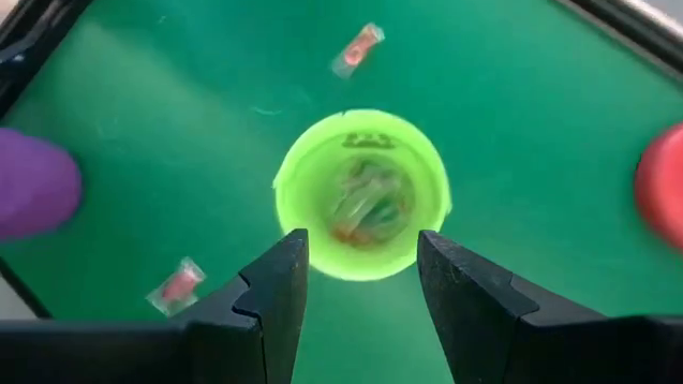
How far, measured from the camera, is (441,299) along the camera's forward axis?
0.292ft

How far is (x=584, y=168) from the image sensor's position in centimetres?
38.2

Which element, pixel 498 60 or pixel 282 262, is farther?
pixel 498 60

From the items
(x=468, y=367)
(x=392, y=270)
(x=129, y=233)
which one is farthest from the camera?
(x=129, y=233)

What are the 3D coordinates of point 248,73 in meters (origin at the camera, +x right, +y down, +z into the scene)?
(-0.121, -0.154, 0.449)

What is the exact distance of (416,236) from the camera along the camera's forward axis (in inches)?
12.90

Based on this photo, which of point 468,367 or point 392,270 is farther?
point 392,270

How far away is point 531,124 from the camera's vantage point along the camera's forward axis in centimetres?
39.3

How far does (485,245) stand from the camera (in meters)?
0.393

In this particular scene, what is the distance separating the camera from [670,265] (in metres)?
0.364

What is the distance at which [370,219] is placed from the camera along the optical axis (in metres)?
0.380

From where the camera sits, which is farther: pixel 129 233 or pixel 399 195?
pixel 129 233

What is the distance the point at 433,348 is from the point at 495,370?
36.6 centimetres

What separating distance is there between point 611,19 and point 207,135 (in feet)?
1.617

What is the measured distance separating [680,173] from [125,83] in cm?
66.3

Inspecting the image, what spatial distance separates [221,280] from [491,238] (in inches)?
12.93

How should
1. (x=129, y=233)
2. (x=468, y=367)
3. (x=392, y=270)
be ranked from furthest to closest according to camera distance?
1. (x=129, y=233)
2. (x=392, y=270)
3. (x=468, y=367)

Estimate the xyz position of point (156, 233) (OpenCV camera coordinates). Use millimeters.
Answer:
(-244, 54, 455)

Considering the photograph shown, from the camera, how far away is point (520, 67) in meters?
0.398

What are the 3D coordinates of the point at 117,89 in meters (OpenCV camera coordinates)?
(-0.312, -0.143, 0.478)

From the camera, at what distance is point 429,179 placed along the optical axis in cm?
31.5

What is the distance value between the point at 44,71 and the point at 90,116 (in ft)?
0.356

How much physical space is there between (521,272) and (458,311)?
35.7 centimetres
